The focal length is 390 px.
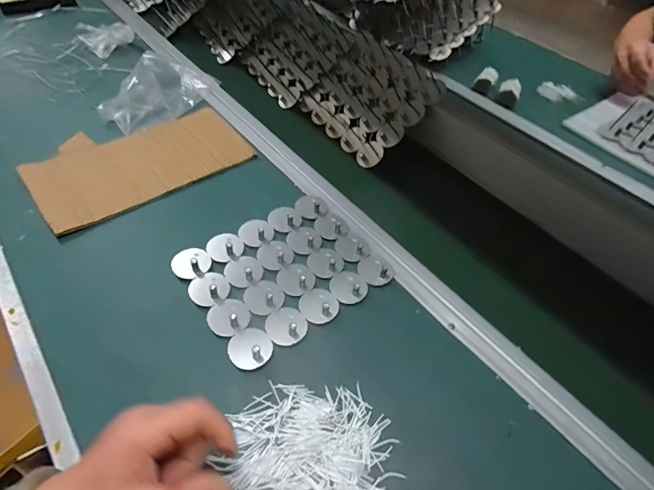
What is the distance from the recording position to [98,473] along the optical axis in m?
0.236

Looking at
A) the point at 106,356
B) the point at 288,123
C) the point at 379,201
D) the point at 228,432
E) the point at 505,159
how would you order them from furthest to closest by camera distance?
the point at 288,123, the point at 379,201, the point at 505,159, the point at 106,356, the point at 228,432

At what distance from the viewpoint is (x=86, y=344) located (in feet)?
1.629

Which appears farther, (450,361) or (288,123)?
(288,123)

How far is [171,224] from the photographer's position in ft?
1.766

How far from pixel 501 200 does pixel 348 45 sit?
1.304 ft

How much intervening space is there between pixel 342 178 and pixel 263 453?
1.440 feet

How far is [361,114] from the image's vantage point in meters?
0.666

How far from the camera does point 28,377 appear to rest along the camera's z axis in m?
0.379

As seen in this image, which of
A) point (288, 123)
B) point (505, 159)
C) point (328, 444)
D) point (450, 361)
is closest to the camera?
point (328, 444)

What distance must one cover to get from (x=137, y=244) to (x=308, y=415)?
0.325 meters

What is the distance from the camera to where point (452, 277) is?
57.0 centimetres

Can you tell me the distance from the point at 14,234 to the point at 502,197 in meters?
0.643

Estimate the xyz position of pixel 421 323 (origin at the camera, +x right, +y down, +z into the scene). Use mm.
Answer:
(110, 91, 452)

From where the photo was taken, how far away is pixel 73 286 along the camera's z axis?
494mm

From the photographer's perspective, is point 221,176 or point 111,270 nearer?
point 111,270

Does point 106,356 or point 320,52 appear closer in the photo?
point 106,356

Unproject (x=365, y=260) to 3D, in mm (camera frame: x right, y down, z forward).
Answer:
(49, 20, 497)

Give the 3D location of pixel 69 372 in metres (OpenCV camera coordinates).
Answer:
(-0.321, 0.159, 0.484)

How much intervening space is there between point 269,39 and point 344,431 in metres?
0.755

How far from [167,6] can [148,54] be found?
284 millimetres

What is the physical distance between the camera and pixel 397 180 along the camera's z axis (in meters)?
0.623

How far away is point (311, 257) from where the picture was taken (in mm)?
496
